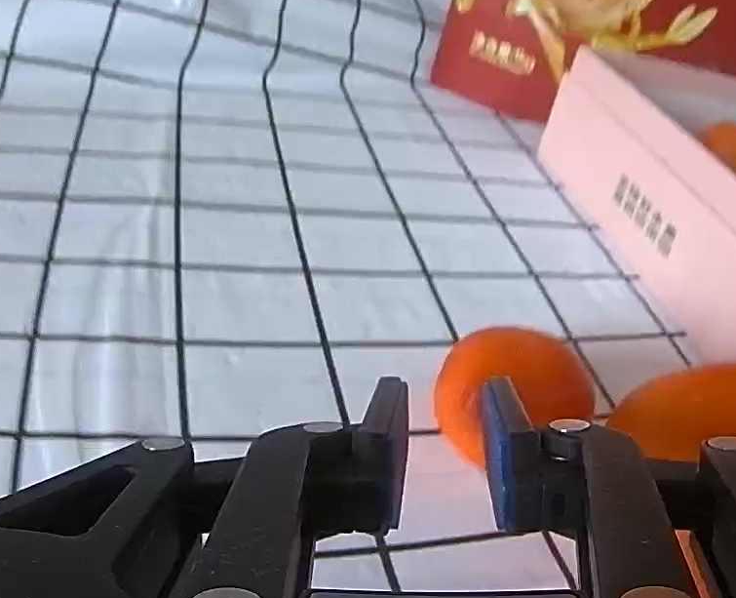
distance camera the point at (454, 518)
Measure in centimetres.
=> 19.5 cm.
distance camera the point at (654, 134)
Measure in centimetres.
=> 30.0 cm.
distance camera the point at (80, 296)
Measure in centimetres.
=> 23.2 cm.
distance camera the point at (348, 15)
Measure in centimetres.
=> 40.8 cm.
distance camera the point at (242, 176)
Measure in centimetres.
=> 31.3 cm.
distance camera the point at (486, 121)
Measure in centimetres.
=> 41.7 cm.
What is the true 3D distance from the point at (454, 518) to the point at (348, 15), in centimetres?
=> 31.3 cm.
